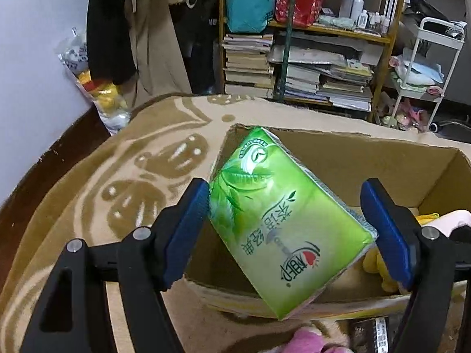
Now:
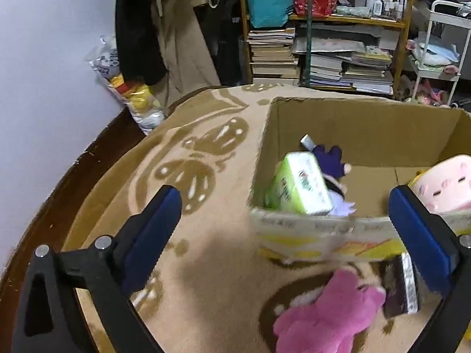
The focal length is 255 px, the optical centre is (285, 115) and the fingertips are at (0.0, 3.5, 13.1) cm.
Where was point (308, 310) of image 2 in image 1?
out of view
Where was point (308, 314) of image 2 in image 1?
out of view
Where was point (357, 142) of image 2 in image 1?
[327, 174]
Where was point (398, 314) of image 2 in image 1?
out of view
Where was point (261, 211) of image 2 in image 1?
[200, 286]
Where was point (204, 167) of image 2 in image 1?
[154, 192]
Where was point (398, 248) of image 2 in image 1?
[371, 313]
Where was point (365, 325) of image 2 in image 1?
out of view
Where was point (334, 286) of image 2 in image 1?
[294, 349]
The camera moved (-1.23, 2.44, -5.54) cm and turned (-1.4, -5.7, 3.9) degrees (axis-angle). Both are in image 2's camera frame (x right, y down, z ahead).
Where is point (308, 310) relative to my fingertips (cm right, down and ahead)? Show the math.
Same point in image 1: out of view, so can't triangulate
Estimated depth ≈ 17.6 cm
Right of the camera ≈ 2.0 cm
Down from the camera ≈ 17.3 cm
Offset = (right, down, depth) − fingertips = (2.0, 17.3, 17.6) − (0.0, 3.5, 13.1) = (2.0, 13.8, 4.5) cm
Between the fingers? no
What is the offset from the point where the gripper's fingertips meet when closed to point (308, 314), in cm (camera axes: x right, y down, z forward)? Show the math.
Same point in image 1: out of view, so can't triangulate
Estimated depth ≈ 17.1 cm
Right of the camera ≈ 2.1 cm
Down from the camera ≈ 17.4 cm
Offset = (right, down, depth) − fingertips = (2.1, 17.4, 17.1) − (0.0, 3.5, 13.1) = (2.1, 13.9, 4.0) cm
Between the fingers? no
